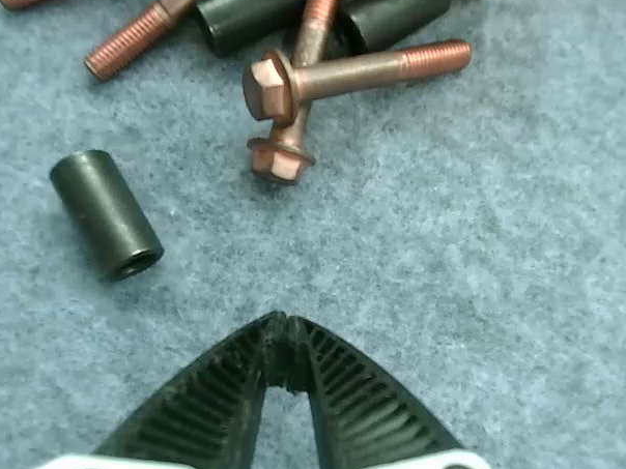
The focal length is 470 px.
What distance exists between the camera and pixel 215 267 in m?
0.140

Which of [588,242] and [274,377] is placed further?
[588,242]

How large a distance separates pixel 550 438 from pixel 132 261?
13.0 cm

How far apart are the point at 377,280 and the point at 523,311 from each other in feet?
0.147

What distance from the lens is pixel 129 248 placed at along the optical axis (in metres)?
0.123

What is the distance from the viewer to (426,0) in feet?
0.469

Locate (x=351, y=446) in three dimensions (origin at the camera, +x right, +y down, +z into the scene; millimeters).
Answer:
(7, 37, 81)

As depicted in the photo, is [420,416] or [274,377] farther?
[274,377]

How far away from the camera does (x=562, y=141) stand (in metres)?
0.149

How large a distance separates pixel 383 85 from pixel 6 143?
0.381 ft

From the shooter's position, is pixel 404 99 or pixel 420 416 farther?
pixel 404 99

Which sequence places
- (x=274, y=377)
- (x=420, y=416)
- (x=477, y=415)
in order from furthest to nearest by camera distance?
(x=477, y=415), (x=274, y=377), (x=420, y=416)

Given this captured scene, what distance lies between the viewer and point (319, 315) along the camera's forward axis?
13.9 cm

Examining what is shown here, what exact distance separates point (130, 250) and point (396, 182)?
8.0cm

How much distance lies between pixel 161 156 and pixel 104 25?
4.8 centimetres

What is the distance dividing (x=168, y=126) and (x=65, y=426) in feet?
0.301

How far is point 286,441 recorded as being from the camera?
0.434 feet

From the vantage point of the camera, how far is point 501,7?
0.156m

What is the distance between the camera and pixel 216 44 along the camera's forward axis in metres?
0.141

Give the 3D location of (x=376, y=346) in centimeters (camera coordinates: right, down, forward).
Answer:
(1.9, 3.3, 13.7)

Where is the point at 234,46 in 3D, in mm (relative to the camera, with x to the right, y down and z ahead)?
(-24, -58, 144)

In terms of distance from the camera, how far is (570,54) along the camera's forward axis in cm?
15.4

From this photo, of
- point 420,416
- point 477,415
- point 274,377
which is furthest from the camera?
point 477,415
